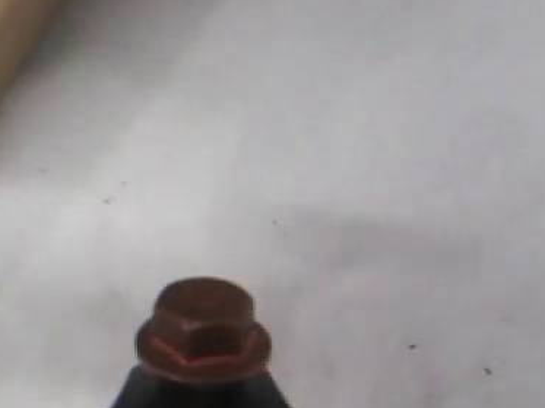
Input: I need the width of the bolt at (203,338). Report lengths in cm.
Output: 1.9
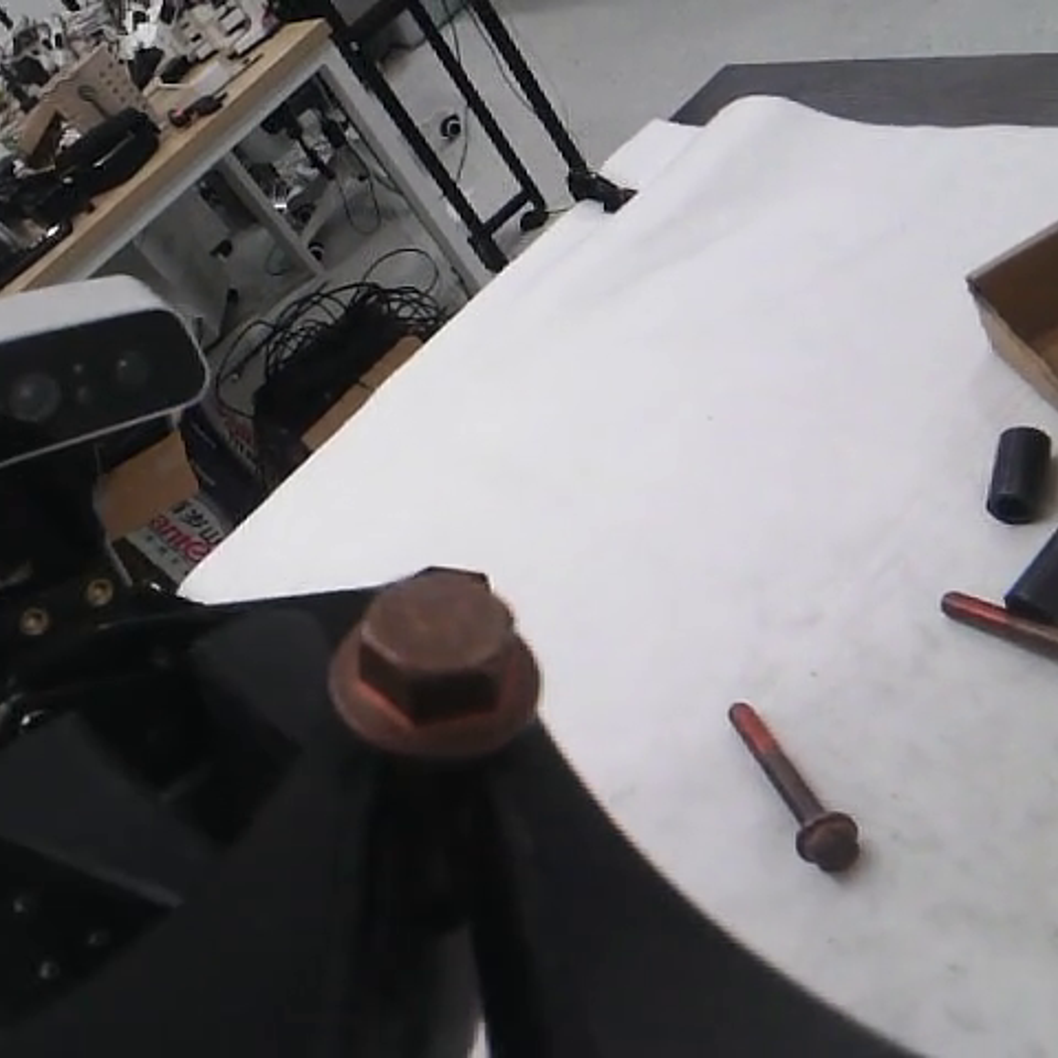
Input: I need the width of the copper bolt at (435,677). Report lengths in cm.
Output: 1.8
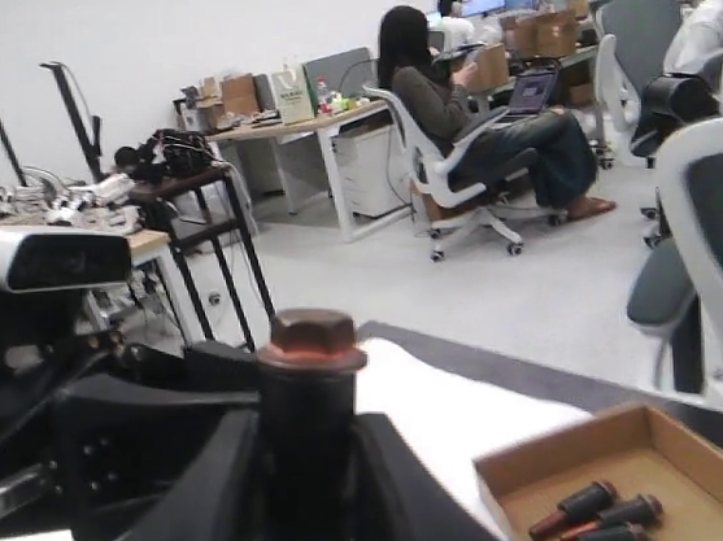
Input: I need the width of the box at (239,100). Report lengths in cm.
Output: 25.5
